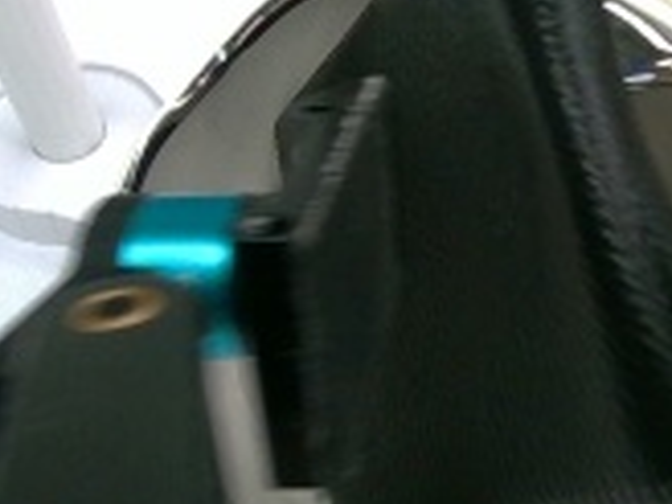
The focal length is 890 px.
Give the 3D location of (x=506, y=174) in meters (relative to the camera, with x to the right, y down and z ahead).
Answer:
(0.024, -0.011, 0.126)

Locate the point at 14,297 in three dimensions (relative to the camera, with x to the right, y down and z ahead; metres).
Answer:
(-0.084, 0.011, 0.266)

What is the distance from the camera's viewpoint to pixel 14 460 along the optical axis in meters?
0.06

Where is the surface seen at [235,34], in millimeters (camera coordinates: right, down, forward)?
(-19, -43, 183)

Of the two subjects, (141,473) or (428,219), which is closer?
(141,473)

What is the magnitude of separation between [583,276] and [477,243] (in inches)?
0.96

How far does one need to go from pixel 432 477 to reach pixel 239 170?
0.08 metres

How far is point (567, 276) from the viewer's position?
0.12 m

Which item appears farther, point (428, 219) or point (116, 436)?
point (428, 219)

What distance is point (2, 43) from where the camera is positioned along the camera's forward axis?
0.24 metres

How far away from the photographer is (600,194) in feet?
0.36

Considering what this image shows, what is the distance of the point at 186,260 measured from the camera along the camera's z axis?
0.09 m

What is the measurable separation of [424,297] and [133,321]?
0.08m

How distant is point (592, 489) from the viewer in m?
0.11

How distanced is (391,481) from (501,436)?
0.03 metres

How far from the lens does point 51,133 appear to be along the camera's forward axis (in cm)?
26.6

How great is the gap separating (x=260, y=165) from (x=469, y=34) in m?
0.07

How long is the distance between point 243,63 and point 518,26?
0.08m

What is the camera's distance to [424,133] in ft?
0.47

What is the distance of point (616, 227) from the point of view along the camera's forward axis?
0.353 ft
